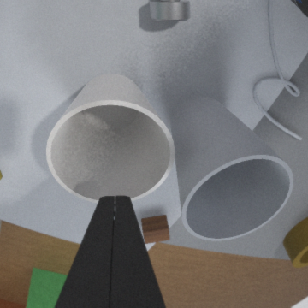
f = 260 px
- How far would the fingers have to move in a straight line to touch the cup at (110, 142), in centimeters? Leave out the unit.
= 10.0
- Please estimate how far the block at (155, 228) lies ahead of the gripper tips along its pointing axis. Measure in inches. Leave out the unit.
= 4.0
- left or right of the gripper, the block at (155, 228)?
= right
